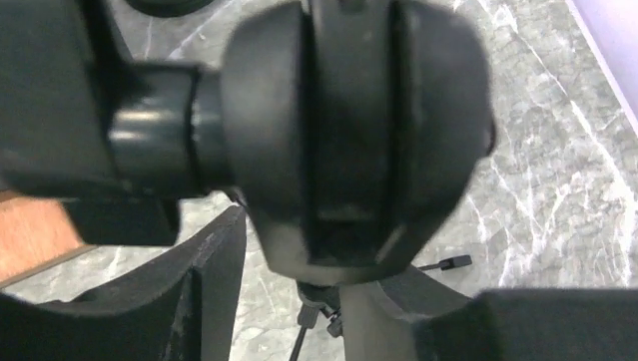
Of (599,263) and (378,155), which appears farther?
(599,263)

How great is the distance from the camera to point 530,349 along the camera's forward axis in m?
0.03

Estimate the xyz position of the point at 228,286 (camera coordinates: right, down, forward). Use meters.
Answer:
(-0.025, 0.029, 0.117)

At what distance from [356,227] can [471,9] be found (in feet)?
1.30

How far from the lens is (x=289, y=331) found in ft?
1.03

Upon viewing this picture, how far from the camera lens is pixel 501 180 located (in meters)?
0.35

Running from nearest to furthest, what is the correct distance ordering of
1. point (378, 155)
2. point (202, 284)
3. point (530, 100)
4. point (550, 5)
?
point (378, 155) → point (202, 284) → point (530, 100) → point (550, 5)

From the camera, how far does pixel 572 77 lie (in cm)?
38.1

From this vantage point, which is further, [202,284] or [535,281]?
[535,281]

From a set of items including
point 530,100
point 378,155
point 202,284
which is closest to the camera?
point 378,155

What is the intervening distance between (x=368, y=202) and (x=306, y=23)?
2.7 cm

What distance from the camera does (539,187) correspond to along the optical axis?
35.0cm

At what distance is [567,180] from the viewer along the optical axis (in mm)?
352

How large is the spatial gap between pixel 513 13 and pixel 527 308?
1.426 feet

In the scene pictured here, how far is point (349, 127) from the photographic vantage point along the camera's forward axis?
5.9 centimetres

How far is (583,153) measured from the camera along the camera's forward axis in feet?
1.18

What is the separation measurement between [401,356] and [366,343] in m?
0.03

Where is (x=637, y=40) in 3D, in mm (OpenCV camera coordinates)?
(285, -126, 389)

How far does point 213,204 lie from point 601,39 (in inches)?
15.37

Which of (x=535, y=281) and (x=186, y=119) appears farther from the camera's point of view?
(x=535, y=281)

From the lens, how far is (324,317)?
316 millimetres

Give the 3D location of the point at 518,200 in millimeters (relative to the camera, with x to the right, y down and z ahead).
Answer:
(157, 16, 346)

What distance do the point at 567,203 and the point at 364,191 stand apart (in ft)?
1.12
